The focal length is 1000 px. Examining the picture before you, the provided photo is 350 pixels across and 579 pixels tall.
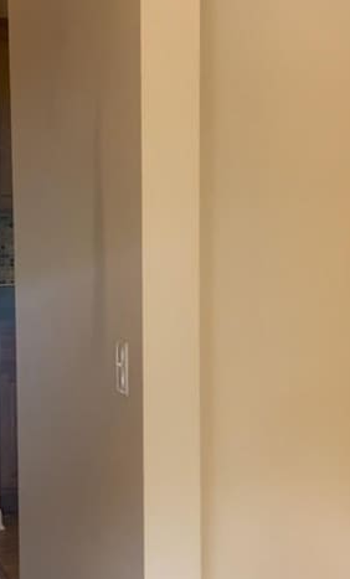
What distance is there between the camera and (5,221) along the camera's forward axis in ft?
14.8

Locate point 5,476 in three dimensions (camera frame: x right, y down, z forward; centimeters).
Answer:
(-75, 83, 446)

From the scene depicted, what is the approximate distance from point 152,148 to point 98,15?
423 millimetres

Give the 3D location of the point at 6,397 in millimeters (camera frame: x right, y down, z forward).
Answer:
(-738, 472, 4384)

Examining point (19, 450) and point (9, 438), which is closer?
point (19, 450)

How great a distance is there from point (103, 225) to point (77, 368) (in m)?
0.46

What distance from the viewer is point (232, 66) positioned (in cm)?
221

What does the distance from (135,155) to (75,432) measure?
87cm

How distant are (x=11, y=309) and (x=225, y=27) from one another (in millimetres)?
2589

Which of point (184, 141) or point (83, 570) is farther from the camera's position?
point (83, 570)

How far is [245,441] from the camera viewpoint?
7.62 feet

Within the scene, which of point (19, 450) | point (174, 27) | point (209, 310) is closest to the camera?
point (174, 27)

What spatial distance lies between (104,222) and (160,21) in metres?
0.48

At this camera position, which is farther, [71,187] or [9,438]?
[9,438]

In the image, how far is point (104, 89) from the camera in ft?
7.05

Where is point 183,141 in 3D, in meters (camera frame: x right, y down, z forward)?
(0.02, -0.29, 1.95)

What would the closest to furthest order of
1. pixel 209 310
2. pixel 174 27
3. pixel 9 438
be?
pixel 174 27 < pixel 209 310 < pixel 9 438

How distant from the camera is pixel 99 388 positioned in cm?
230

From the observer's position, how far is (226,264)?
7.42 feet

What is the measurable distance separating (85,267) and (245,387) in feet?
1.53

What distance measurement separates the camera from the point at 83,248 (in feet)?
7.80

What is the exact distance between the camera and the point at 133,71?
1.95 meters

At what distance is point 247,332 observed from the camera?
2294 mm
